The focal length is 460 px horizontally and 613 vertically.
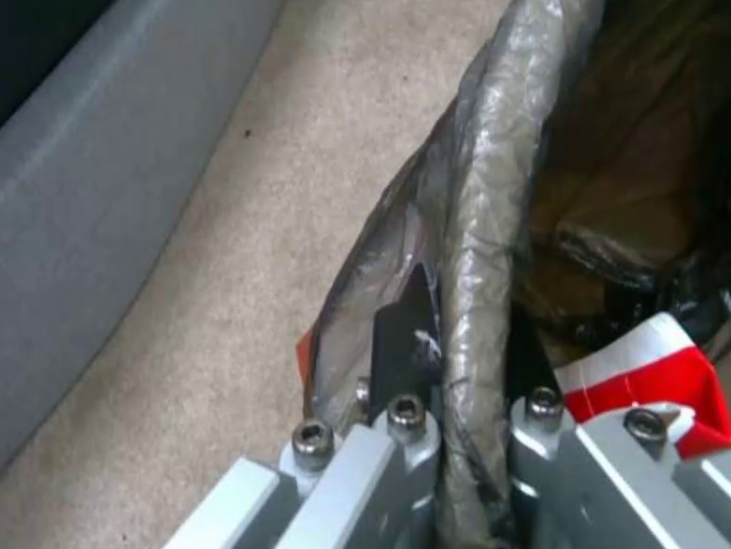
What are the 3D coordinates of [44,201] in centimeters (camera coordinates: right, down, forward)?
(-27.7, -4.7, 40.6)

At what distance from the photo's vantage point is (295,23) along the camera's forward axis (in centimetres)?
77.6

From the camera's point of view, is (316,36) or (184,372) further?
(316,36)

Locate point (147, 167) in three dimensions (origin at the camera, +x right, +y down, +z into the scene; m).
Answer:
(-0.239, -0.087, 0.514)

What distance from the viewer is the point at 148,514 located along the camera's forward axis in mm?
432

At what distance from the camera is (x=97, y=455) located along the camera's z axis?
462 millimetres

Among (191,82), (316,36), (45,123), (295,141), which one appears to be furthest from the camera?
(316,36)

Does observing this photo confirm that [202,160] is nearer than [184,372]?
No

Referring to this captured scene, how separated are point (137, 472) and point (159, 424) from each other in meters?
0.040

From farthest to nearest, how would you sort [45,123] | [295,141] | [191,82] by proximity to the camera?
[295,141], [191,82], [45,123]

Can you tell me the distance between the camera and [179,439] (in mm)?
465

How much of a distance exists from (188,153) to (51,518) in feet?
1.088

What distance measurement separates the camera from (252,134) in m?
0.661

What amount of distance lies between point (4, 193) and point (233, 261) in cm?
22.9

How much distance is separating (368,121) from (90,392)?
1.409ft

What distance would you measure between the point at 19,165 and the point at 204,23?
0.257 metres

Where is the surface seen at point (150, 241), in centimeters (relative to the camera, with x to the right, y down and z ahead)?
(-25.1, -2.8, 54.7)

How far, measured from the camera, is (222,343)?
51.1 cm

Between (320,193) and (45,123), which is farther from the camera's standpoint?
(320,193)

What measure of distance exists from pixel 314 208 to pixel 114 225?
0.225m

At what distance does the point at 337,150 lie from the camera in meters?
0.636

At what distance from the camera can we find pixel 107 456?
46.2 centimetres

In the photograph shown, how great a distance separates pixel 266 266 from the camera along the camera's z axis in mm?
556
